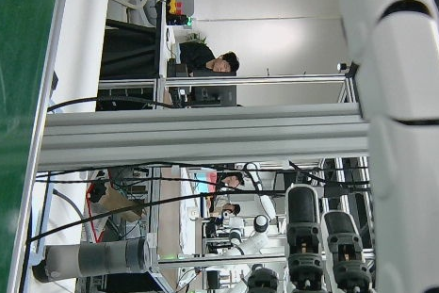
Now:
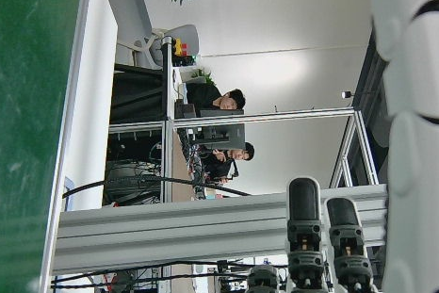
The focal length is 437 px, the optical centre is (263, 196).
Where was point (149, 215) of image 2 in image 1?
[137, 119]
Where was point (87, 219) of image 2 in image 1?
[76, 121]
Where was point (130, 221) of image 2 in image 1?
[116, 124]
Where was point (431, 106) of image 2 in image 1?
moved
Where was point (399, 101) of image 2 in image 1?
moved
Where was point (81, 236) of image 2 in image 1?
[71, 135]
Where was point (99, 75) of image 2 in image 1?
[91, 19]
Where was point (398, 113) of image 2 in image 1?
moved
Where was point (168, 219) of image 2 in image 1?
[151, 123]
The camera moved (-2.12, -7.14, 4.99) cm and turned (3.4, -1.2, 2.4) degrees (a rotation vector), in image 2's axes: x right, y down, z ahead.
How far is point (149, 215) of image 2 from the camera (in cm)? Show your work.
Same point in image 1: (137, 119)
Lens distortion: small
Without the rotation = (137, 119) rotated by (-3.4, 1.2, -2.4) degrees = (145, 151)
Disparity in y = 151 − 215 = -64 px
Pixels from centre = 151 − 196 = -45 px
Depth = (focal length × move down − pixels from centre × move ahead) / disparity = (437 × (-7.14) − (-45) × 4.99) / (-64) = (-3120.18 − (-224.55)) / (-64) = -2895.63 / (-64) = 45.2 cm
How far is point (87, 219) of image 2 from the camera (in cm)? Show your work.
Same point in image 1: (76, 121)
Lens distortion: small
Without the rotation = (76, 121) rotated by (-3.4, 1.2, -2.4) degrees = (86, 156)
Disparity in y = 156 − 219 = -63 px
Pixels from centre = 156 − 196 = -40 px
Depth = (focal length × move down − pixels from centre × move ahead) / disparity = (437 × (-7.14) − (-40) × 4.99) / (-63) = (-3120.18 − (-199.6)) / (-63) = -2920.58 / (-63) = 46.4 cm
